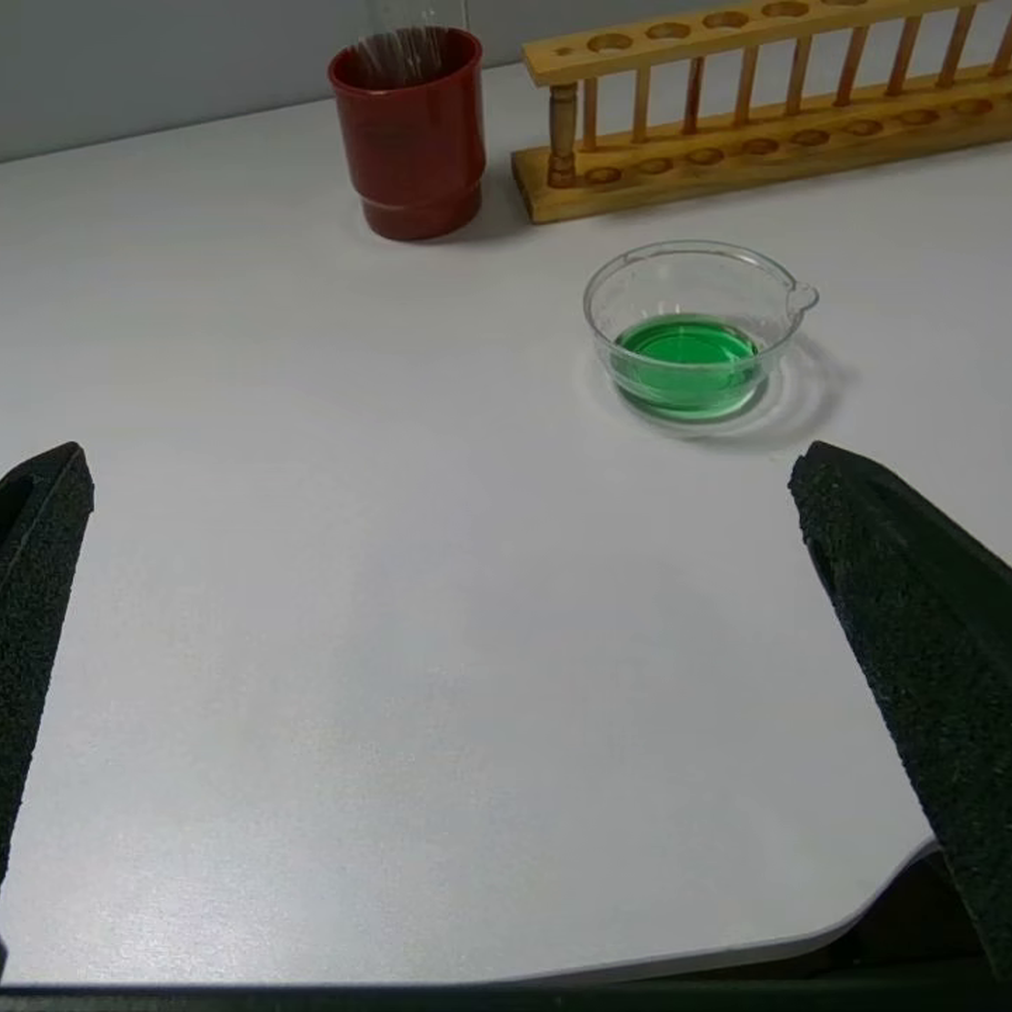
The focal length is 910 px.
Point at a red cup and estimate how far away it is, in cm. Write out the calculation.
Pixel: (415, 152)
Opposite edges: (346, 152), (481, 122)
Size in pixels = sqrt((481 - 346)^2 + (152 - 122)^2) = 138 px
Real size ≈ 7.3 cm
Distance from the camera = focal length * real size / size in pixels = 910 * 7.3 / 138 = 48.1 cm
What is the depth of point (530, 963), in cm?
25.3
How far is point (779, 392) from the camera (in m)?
0.387
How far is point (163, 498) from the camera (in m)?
0.404
